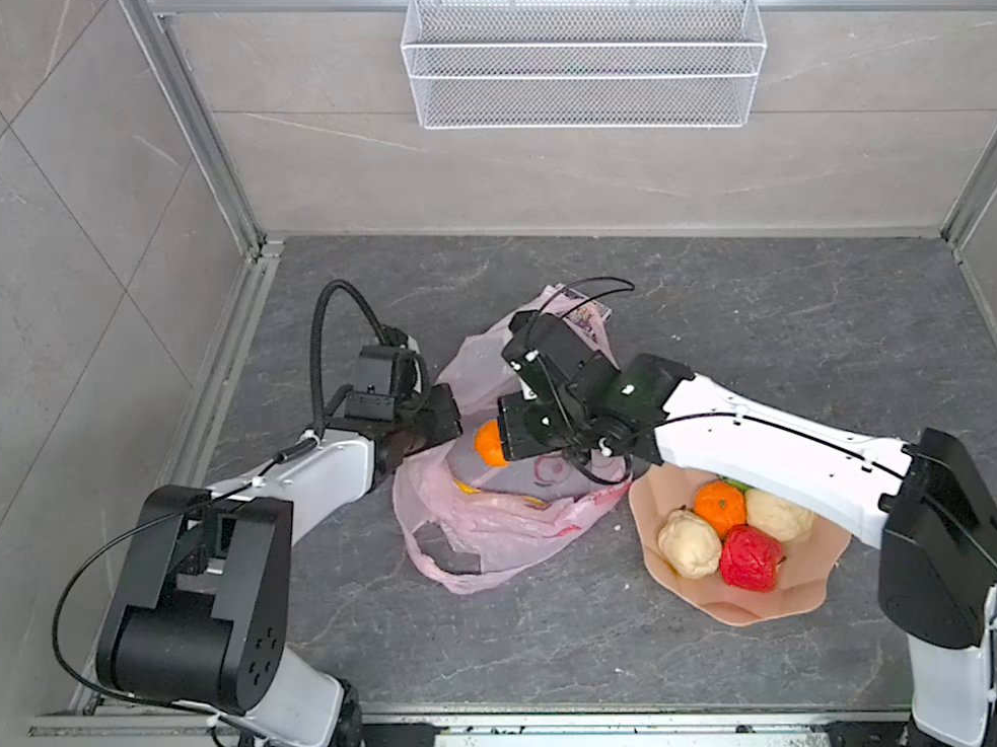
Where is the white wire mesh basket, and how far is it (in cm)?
(512, 41), 93.8 cm
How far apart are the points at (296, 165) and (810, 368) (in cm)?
84.5
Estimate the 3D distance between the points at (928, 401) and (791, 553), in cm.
33.7
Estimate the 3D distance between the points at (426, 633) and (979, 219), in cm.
105.1
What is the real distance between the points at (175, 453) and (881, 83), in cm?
112.8
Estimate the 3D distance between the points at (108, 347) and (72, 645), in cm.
54.6
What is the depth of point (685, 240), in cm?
123.7
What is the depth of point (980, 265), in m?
1.240
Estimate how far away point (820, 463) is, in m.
0.514
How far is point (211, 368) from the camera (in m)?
1.127
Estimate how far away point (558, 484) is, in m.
0.946
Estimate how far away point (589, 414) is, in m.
0.624
